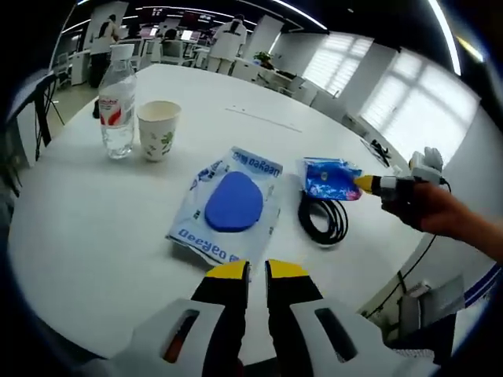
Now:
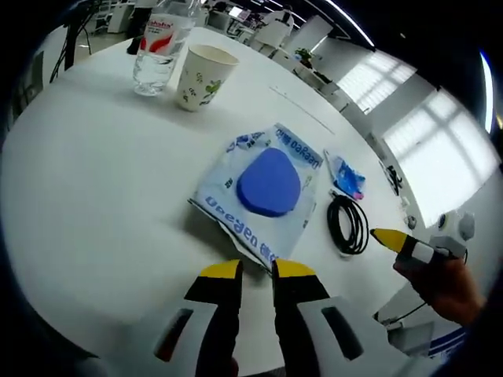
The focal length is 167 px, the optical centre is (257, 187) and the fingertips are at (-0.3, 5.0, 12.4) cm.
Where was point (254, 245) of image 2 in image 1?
[223, 258]
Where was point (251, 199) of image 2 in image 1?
[216, 223]
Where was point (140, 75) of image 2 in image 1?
[109, 144]
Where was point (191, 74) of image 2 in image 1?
[146, 134]
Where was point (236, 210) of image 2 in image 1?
[206, 234]
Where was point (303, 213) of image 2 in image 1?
[268, 220]
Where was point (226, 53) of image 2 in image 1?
[171, 103]
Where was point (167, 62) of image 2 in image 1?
[125, 129]
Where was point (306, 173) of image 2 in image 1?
[267, 184]
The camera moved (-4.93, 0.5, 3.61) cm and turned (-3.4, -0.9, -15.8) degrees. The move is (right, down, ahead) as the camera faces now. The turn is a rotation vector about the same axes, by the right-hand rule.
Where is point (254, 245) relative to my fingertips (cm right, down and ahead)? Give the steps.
Match in image 1: (223, 258)
Lens distortion: too large to triangulate
Depth ≈ 13.2 cm
Right of the camera ≈ -0.2 cm
Down from the camera ≈ 4.8 cm
From the fingertips = (right, down, depth) - fingertips = (-0.2, 4.8, 13.2) - (-0.3, 5.0, 12.4) = (0.1, -0.2, 0.8) cm
Between the fingers? maybe
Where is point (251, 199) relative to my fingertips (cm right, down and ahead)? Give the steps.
Match in image 1: (216, 223)
Lens distortion: small
Without the rotation = (216, 223) rotated by (3.4, 0.9, 15.8) degrees = (212, 201)
Parallax in x = 212 - 251 = -39 px
Pixels from centre = 212 - 257 = -45 px
Depth = (focal length · move right - pixels from centre · move ahead) / parallax = (167 · (-4.93) - (-45) · 3.61) / (-39) = (-823.31 - (-162.45)) / (-39) = -660.86 / (-39) = 16.9 cm
Right of the camera = (x - centre x) · depth / focal length = (251 - 257) · 16.9 / 167 = -0.6 cm
Down from the camera = (y - centre y) · depth / focal length = (199 - 187) · 16.9 / 167 = 1.2 cm
From the fingertips = (right, down, depth) - fingertips = (-0.6, 1.2, 16.9) - (-0.3, 5.0, 12.4) = (-0.3, -3.8, 4.5) cm
Between the fingers? no
